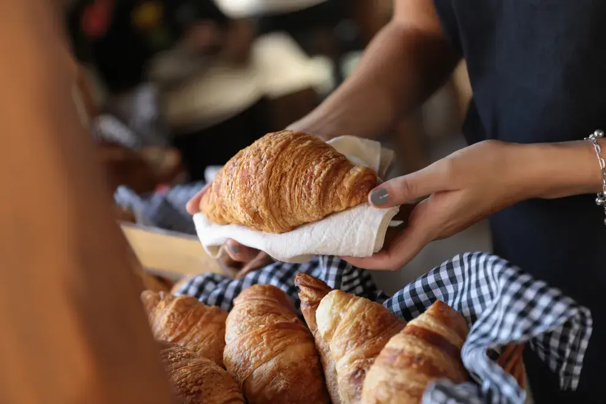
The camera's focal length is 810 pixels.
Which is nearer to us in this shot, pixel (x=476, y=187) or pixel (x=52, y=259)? pixel (x=52, y=259)
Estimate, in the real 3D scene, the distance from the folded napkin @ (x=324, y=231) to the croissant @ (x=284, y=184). around 5.2 centimeters
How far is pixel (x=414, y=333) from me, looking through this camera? around 54.8 centimeters
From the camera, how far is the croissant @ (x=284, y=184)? around 68.4 centimeters
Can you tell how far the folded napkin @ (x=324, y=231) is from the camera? around 68.3 centimeters
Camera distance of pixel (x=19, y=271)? around 43.9 centimeters
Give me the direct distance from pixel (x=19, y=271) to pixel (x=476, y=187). around 37.4 centimeters
